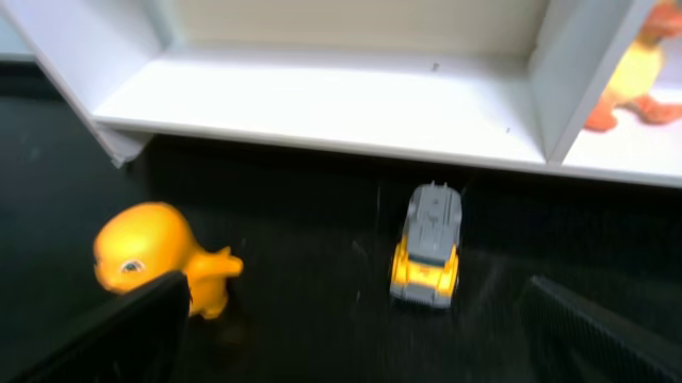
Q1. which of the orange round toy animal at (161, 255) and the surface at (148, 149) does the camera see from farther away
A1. The surface at (148, 149).

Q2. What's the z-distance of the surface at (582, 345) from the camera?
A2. Around 7.2 cm.

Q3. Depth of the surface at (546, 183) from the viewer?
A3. Around 41.6 cm.

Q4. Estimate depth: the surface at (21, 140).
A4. Around 56.7 cm.

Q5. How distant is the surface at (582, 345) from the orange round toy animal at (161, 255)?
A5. Around 24.8 cm.

